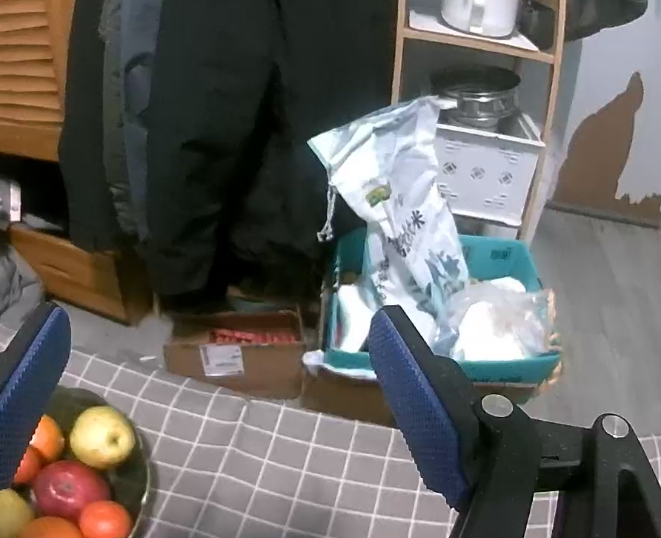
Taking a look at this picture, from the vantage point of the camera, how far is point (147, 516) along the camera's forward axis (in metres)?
0.37

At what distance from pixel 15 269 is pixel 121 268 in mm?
296

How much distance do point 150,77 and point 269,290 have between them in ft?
1.85

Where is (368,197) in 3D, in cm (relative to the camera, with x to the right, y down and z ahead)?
(5.0, -8.9, 58.1)

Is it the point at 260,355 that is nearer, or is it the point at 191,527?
the point at 191,527

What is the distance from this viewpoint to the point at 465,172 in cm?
77.4

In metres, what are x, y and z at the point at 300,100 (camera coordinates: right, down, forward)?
(-0.036, -0.227, 0.593)

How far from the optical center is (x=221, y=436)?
44.9 cm

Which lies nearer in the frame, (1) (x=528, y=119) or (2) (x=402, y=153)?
(2) (x=402, y=153)

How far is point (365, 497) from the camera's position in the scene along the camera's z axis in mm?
432

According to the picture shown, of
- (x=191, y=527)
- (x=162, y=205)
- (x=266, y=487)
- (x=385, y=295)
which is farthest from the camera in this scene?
(x=385, y=295)

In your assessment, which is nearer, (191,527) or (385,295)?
(191,527)

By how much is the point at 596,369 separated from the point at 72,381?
3.893 ft

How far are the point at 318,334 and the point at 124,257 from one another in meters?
0.49

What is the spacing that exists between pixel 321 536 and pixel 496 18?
2.571 ft

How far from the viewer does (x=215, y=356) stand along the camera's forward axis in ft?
2.72

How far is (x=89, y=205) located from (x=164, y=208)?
7.11 inches

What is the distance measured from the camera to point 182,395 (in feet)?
1.59

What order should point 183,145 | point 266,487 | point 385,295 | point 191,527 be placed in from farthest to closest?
point 385,295 → point 183,145 → point 266,487 → point 191,527

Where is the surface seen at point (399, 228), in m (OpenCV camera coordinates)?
(0.093, -0.052, 0.612)

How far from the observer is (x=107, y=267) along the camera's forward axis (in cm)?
88.9

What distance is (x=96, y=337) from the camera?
3.214ft

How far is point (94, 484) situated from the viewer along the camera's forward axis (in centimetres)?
35.3
